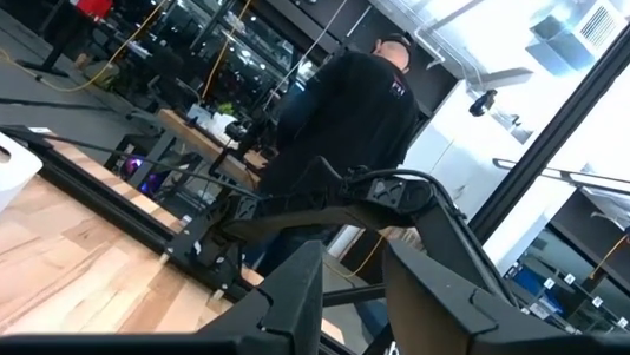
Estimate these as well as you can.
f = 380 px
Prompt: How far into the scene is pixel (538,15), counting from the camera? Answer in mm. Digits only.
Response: 2685

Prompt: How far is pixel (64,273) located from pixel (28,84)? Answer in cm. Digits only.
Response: 390.0

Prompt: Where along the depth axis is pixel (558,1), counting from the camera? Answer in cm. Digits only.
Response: 257.8

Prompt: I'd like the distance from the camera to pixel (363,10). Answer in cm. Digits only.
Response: 454.9

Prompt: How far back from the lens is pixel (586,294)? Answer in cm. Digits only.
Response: 447.3

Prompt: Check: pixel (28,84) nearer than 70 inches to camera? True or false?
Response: False

